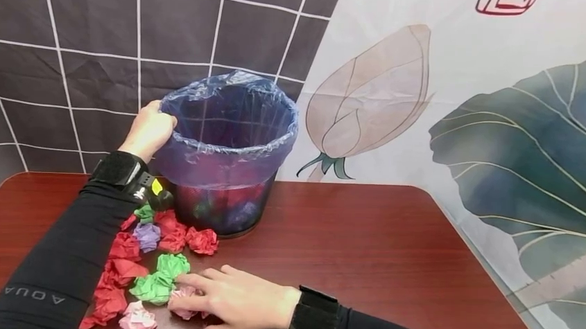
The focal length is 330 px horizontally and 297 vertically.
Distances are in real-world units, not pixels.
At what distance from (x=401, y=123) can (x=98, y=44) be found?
0.600 meters

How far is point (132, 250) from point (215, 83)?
14.20 inches

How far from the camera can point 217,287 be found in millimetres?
450

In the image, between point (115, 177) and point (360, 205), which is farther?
point (360, 205)

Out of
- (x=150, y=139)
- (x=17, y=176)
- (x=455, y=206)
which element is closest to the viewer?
(x=150, y=139)

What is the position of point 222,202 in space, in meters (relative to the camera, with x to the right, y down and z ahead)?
(-0.121, 0.072, 0.548)

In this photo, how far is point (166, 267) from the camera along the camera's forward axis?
0.516 meters

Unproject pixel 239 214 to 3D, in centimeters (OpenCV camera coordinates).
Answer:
(-10.0, 10.5, 60.2)

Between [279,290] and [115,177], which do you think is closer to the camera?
[115,177]

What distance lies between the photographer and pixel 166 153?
47.7cm

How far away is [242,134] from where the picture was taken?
67.8cm

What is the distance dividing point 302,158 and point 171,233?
13.77 inches

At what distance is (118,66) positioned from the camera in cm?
50.9

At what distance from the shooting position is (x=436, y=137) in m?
0.782

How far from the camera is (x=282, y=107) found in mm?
596

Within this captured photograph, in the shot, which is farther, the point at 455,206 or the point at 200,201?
the point at 455,206

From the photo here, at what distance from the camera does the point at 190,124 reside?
60.3cm

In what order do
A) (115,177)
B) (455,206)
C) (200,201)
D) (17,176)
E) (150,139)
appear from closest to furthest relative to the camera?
(115,177) < (150,139) < (200,201) < (17,176) < (455,206)

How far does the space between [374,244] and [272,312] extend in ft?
1.110

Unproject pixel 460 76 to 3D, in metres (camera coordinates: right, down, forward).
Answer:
(0.309, -0.185, 0.671)

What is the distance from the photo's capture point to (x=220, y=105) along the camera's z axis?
2.057ft

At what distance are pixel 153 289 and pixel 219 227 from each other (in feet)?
0.557

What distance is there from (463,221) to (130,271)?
726 mm
